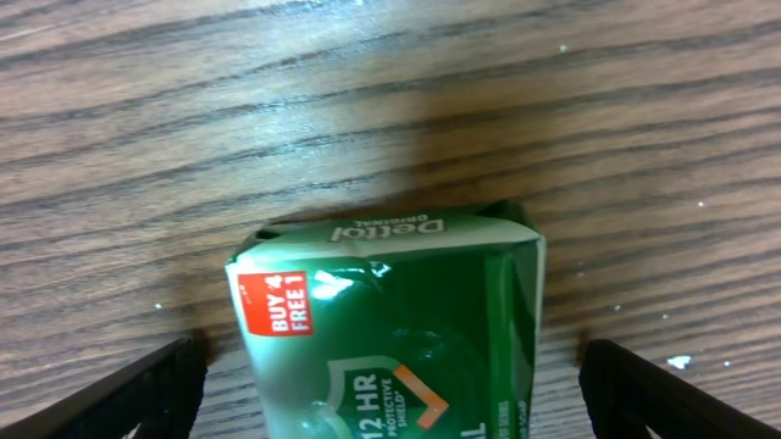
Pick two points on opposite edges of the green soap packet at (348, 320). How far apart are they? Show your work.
Real size ~ 5.3 cm
Edges: (238, 320), (541, 320)
Size in pixels = 541 - 238 = 303 px
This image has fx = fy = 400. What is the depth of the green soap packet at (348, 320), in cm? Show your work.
Distance = focal length * real size / size in pixels = 400 * 5.3 / 303 = 7.0 cm
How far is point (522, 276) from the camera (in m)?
0.066
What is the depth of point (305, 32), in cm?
7.5
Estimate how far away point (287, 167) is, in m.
0.084
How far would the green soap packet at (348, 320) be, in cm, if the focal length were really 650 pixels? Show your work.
Distance = focal length * real size / size in pixels = 650 * 5.3 / 303 = 11.4 cm
